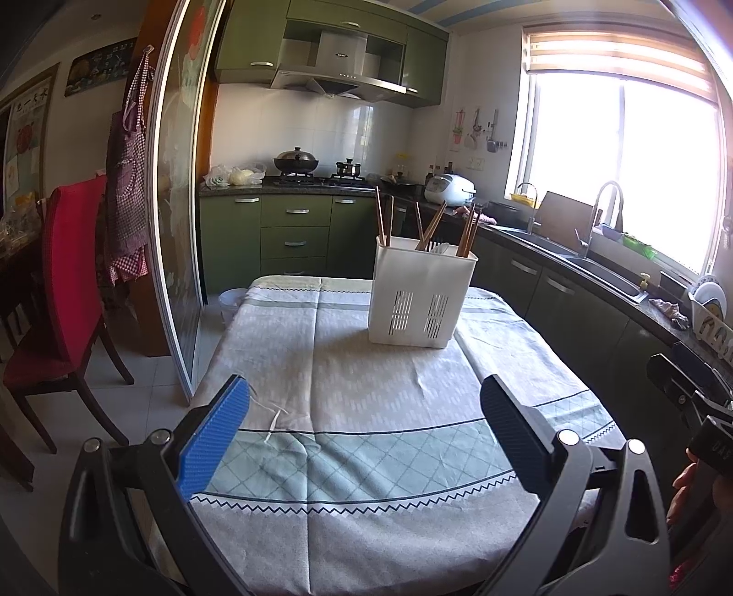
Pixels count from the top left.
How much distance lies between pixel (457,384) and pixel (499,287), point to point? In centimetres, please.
90.4 cm
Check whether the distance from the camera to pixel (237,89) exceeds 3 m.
no
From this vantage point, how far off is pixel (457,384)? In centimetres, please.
37.4 cm
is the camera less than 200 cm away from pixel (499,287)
yes
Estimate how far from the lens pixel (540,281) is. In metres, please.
0.928 m
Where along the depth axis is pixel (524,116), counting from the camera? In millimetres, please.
1376 mm
